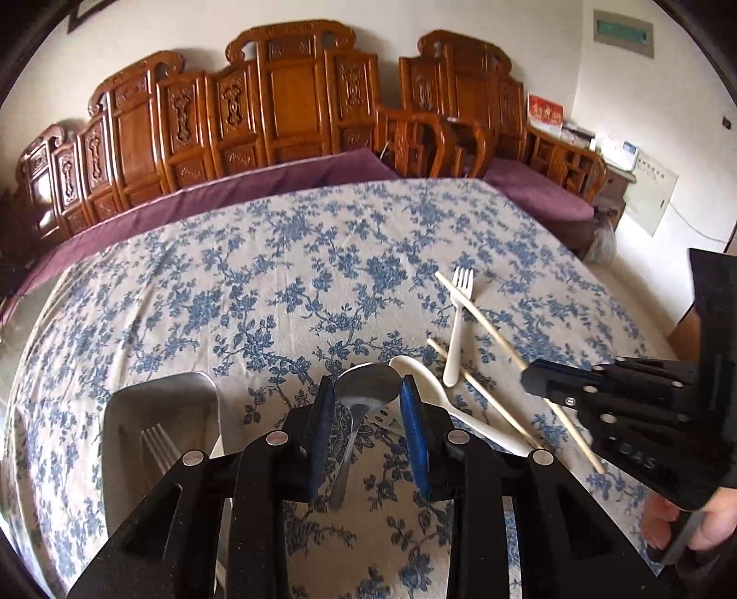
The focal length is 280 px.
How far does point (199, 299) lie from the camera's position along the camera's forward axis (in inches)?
12.48

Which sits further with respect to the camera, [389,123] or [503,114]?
[503,114]

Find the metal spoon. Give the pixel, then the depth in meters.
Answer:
[365, 392], 0.131 meters

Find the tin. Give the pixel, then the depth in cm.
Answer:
(161, 406), 19.7 cm

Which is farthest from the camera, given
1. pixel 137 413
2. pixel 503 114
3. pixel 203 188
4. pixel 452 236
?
pixel 503 114

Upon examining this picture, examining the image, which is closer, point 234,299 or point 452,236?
point 234,299

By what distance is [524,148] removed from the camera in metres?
1.138

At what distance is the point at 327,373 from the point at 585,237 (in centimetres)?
124.1

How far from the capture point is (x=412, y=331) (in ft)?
0.954

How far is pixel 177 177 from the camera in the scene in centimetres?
88.5

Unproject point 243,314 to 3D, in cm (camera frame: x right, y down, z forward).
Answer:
(-14.1, 0.1, 30.1)

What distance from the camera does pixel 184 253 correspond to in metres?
0.388

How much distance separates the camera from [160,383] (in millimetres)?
182

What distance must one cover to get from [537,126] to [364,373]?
67.93 inches

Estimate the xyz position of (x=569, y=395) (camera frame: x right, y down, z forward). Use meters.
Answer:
(0.114, 0.046, 0.126)

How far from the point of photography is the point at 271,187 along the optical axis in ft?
2.654

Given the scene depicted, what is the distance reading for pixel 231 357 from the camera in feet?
0.860

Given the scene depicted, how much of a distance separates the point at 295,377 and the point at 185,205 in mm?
875

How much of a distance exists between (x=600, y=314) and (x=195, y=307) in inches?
21.96
